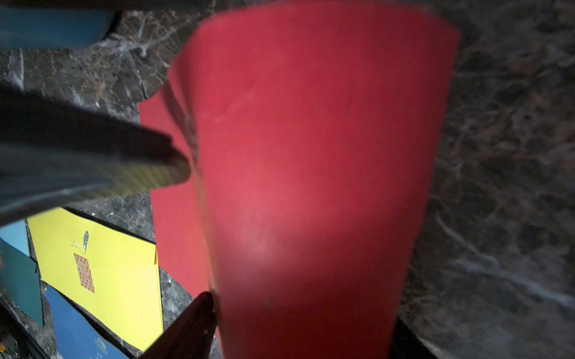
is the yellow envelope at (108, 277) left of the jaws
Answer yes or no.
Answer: yes
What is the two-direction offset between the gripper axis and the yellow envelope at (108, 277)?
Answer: 16.7 cm to the left, then 7.0 cm down
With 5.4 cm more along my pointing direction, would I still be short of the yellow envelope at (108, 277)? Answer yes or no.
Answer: yes
